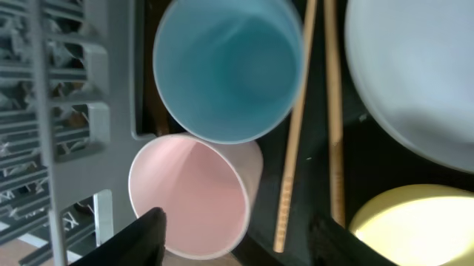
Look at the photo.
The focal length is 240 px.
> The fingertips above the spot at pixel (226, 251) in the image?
Yep
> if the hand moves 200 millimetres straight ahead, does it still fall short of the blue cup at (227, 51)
Nope
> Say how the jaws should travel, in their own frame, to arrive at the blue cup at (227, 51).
6 millimetres left; 53 millimetres up; 107 millimetres forward
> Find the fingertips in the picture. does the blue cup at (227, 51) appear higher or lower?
Higher
